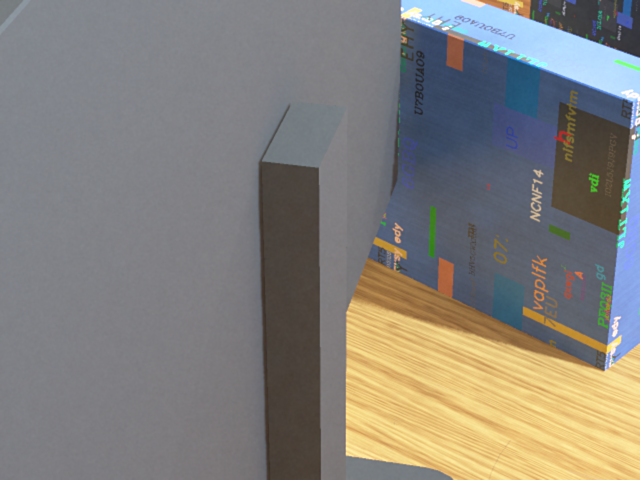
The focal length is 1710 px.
> Work out how far the surface at (468, 35) is from the camera's viewpoint.
~40.6 inches
> At what distance from the camera does the surface at (428, 86) appear?
~41.9 inches
> How far from the camera would you say the surface at (517, 150) is?
~40.7 inches
> Need depth of the surface at (330, 23) from the camera.
~33.0 inches
> Next, the distance between the surface at (468, 35) and the surface at (607, 200).
~5.1 inches
> Can you estimate how far the surface at (619, 170) is from the surface at (618, 227)?
~1.5 inches
> what depth is the surface at (607, 200) at
~39.5 inches
